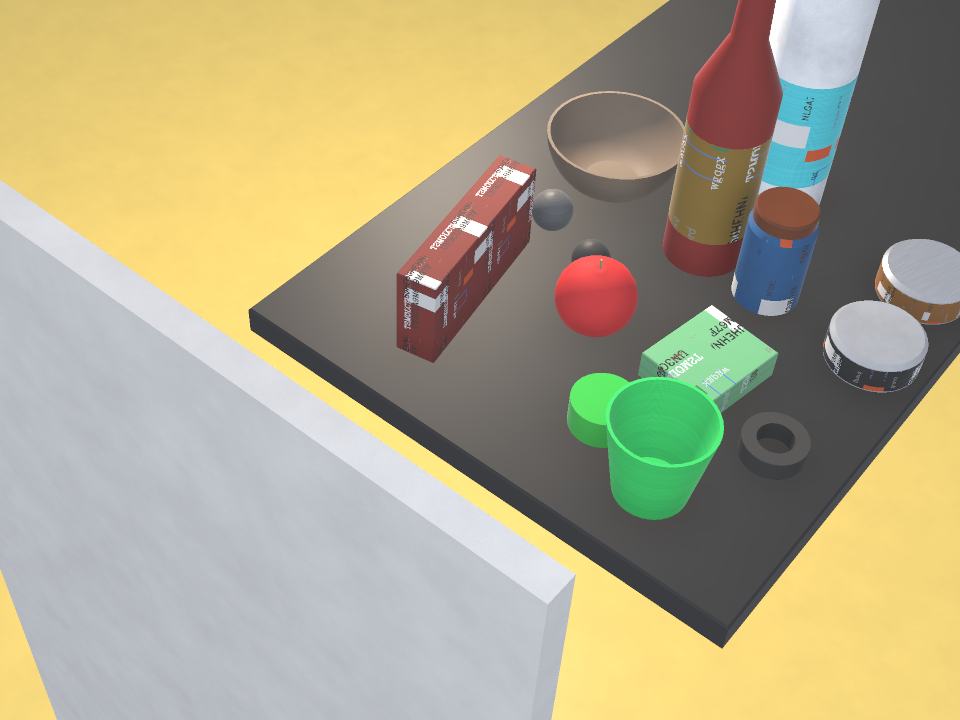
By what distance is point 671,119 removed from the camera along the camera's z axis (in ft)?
4.437

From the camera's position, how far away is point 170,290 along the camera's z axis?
88.69 inches

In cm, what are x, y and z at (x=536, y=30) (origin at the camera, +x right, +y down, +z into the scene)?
(11.5, -67.2, 280.5)

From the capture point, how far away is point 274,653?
0.831m

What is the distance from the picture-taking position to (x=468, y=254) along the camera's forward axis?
1162mm

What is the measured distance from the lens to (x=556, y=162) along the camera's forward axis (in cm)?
131.4

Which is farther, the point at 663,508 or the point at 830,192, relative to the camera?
the point at 830,192

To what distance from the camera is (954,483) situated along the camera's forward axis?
2.051 metres

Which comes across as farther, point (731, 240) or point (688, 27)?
point (688, 27)

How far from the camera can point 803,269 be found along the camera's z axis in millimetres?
1209

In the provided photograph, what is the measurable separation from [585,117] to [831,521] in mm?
877

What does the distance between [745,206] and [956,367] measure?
113.1cm

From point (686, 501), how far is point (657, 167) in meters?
0.410

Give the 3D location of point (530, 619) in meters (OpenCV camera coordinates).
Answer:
(0.022, 0.113, 0.597)

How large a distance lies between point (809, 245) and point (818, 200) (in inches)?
6.81

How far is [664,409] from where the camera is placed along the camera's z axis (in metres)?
1.093

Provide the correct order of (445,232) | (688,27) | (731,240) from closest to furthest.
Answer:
(445,232)
(731,240)
(688,27)
